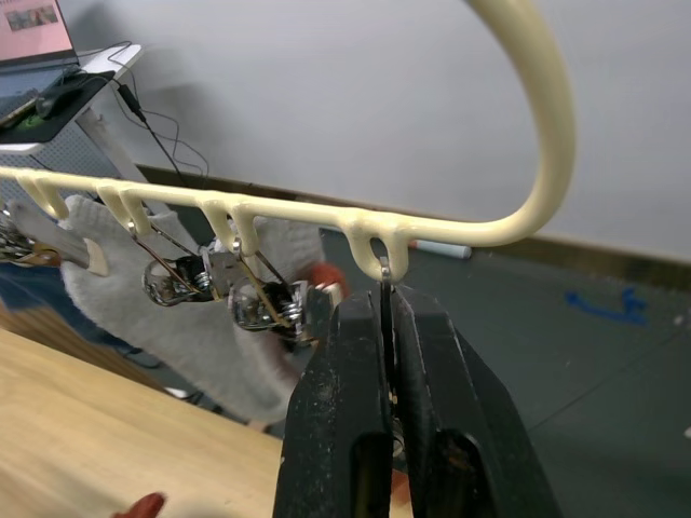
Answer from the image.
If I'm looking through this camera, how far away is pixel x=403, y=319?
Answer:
8.4 cm
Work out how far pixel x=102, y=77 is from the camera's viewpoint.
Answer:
94.0 cm
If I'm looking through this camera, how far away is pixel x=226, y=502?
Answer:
30.1 cm
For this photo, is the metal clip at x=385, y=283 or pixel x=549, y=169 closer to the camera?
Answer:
Pixel x=549, y=169
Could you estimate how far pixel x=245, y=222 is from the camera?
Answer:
11.7 cm
